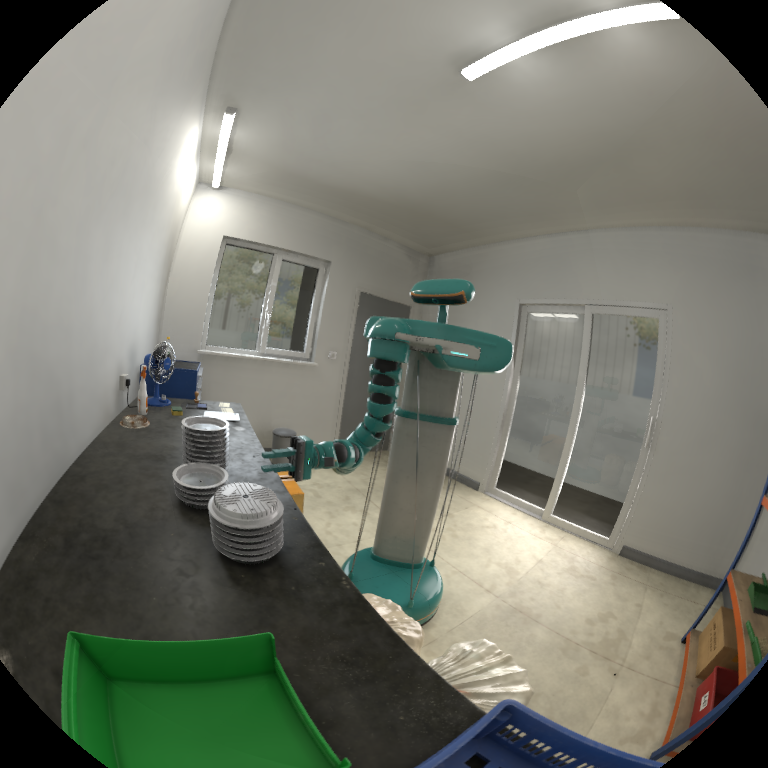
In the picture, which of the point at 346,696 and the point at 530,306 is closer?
the point at 346,696

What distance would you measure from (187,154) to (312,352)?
2385 mm

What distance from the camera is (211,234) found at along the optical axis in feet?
7.16

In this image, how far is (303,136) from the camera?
147.5 centimetres

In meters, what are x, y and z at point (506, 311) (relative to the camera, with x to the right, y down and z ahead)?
(1.284, -0.760, 2.736)

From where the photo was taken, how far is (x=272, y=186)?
86.67 inches

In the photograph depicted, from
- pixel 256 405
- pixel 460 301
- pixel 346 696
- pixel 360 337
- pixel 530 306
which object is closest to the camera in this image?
pixel 346 696

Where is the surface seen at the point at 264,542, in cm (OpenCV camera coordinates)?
(-25.2, 33.4, 50.1)

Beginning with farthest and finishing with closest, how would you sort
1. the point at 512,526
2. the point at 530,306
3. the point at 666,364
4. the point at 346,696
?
1. the point at 530,306
2. the point at 512,526
3. the point at 666,364
4. the point at 346,696

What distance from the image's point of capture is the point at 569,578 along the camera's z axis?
1.33 meters

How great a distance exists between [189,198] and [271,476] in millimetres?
2710

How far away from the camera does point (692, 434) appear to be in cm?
118.8

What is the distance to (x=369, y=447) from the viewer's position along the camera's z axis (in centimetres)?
111.6

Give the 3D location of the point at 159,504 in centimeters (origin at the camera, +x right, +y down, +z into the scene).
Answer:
(-61.3, 32.9, 55.9)

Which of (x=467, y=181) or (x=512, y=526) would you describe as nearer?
(x=467, y=181)

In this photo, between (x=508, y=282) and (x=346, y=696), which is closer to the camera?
(x=346, y=696)

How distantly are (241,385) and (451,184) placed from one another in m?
2.72

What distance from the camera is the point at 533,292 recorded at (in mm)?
2471

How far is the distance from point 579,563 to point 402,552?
4.859 ft

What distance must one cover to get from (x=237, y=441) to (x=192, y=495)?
609mm

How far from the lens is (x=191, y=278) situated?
2.17m

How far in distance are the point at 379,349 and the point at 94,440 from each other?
123.9cm

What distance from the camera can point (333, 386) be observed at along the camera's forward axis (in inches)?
128.10
